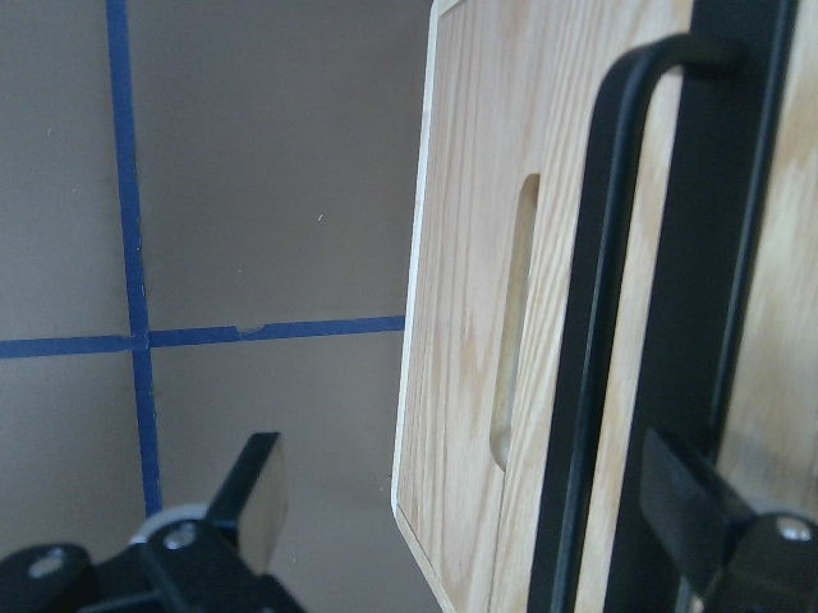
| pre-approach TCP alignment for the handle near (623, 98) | 1 inch to the right, 3 inches up. |
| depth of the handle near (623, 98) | 5 inches. |
